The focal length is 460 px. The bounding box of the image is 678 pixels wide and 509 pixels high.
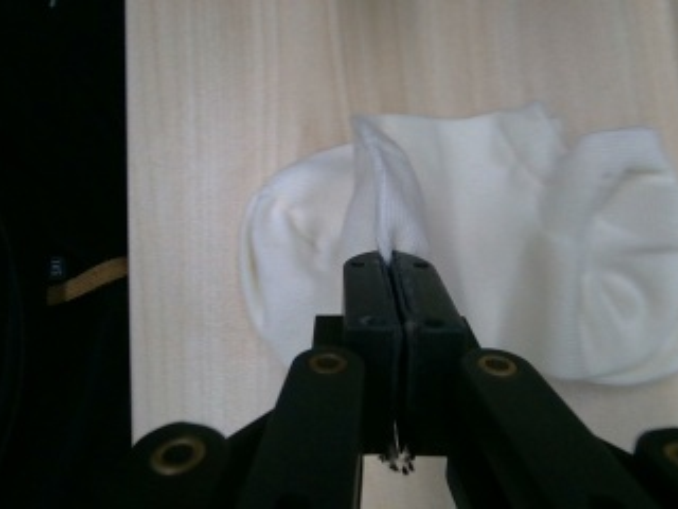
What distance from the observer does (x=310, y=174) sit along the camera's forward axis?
0.17m

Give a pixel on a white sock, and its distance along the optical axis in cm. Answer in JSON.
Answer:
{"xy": [526, 255], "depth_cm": 15.9}

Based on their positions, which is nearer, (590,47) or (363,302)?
(363,302)

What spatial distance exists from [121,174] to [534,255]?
0.766 feet

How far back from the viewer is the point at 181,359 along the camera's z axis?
0.16 meters

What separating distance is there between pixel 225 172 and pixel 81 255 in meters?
0.15

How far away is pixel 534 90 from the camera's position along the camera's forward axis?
167mm

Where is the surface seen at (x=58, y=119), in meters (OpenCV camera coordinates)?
(-0.167, -0.080, 0.272)

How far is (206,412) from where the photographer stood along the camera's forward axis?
0.522ft

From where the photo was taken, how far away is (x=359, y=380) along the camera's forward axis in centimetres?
6.6

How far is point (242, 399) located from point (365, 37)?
0.461ft

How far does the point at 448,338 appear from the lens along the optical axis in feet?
0.24

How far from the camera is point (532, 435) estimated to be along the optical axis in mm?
55

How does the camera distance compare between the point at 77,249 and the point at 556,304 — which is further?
the point at 77,249

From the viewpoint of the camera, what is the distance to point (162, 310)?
16.5cm

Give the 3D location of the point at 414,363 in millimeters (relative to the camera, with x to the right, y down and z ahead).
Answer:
(12, 18, 75)

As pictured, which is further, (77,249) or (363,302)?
(77,249)

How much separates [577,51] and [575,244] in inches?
2.83
